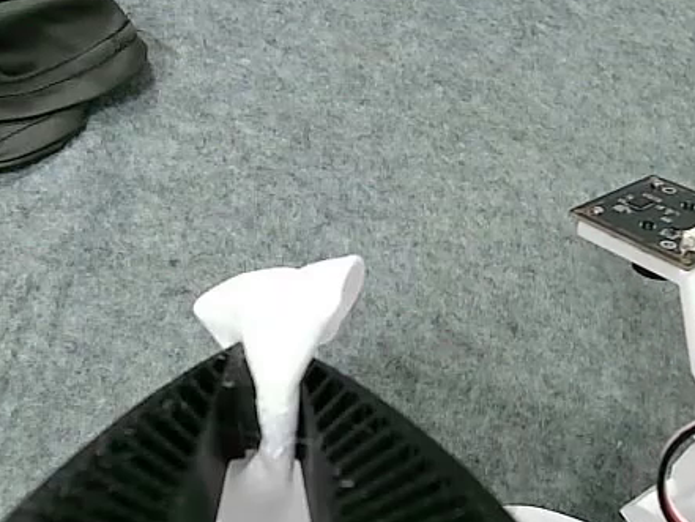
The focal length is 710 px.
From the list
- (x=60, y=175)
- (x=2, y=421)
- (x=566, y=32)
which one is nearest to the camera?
(x=2, y=421)

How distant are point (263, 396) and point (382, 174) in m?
0.227

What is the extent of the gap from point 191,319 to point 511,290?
145 mm

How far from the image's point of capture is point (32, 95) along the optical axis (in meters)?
0.294

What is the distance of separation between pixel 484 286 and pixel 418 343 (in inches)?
1.74

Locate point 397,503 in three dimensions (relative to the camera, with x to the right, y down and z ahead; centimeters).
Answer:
(0.7, 3.2, 9.6)

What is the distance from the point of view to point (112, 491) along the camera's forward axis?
0.093 metres

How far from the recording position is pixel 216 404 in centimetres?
11.7

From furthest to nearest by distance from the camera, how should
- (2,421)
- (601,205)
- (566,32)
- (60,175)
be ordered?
(566,32) > (60,175) > (2,421) > (601,205)

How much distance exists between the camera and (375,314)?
312 millimetres

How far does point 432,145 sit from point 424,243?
5.5 centimetres

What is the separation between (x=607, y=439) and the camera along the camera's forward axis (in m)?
0.316

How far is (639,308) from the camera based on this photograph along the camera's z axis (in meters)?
0.347

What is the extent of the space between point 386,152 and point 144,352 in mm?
150

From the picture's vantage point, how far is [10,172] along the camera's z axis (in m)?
0.295

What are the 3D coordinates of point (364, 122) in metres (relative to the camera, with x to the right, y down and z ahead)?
(0.008, -0.068, 0.352)

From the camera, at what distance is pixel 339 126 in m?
0.347

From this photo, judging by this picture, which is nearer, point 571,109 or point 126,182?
point 126,182

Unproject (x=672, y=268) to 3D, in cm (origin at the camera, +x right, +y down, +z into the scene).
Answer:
(8.1, 0.2, 18.6)

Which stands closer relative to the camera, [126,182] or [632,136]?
[126,182]

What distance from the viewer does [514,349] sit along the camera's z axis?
322 mm

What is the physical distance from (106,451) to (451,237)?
25.4 cm
